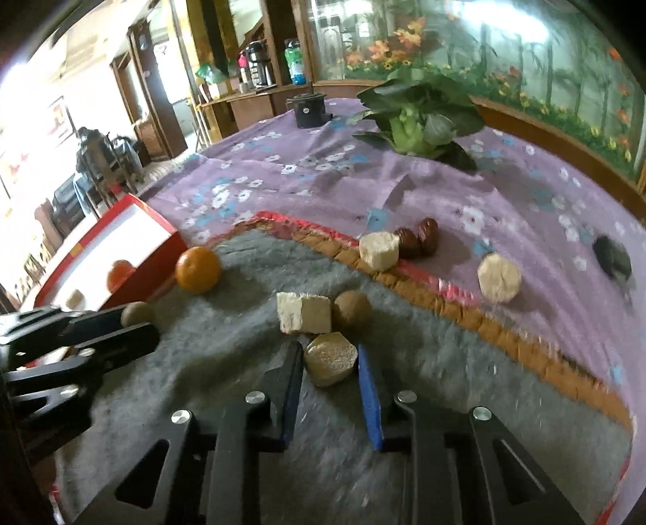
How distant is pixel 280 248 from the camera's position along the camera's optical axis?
0.175 metres

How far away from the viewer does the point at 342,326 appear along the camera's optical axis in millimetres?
123

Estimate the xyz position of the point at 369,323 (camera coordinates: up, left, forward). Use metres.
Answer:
(-0.019, -0.023, 0.132)

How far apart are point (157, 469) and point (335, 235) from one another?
6.60 inches

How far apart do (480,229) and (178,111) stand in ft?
15.125

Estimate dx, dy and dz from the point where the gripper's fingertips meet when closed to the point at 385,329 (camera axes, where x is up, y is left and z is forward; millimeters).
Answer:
(13, -31, 3)

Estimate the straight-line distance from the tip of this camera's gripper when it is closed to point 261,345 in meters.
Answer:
0.038

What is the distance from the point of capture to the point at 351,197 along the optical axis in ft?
0.714

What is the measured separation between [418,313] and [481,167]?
250 mm

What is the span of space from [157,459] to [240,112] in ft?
5.841

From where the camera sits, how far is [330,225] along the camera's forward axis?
0.190 metres

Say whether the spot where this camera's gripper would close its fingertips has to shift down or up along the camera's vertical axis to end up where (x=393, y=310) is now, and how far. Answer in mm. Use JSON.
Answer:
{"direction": "up", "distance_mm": 23}

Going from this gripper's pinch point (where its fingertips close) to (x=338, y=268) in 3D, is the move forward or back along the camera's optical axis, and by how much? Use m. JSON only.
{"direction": "forward", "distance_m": 0.029}

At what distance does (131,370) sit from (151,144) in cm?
435.4

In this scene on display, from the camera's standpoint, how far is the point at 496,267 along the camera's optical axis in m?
0.126

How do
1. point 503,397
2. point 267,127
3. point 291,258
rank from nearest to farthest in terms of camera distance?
1. point 503,397
2. point 291,258
3. point 267,127

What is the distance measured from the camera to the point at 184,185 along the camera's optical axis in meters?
0.310

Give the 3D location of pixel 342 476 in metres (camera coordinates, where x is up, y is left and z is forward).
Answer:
(-0.088, -0.008, 0.091)

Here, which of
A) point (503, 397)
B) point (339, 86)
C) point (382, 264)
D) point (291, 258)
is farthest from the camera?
point (339, 86)

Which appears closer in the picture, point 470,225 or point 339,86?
point 470,225

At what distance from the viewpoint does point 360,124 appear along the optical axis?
36.4 centimetres

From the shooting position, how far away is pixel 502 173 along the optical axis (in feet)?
0.779

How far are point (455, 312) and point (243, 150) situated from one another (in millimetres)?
395

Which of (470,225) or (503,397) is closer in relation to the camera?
(503,397)

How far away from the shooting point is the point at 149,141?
2.721 meters

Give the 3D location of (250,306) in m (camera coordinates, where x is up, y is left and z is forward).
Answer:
(-0.012, 0.048, 0.154)

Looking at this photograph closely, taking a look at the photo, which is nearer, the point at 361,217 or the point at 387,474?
the point at 387,474
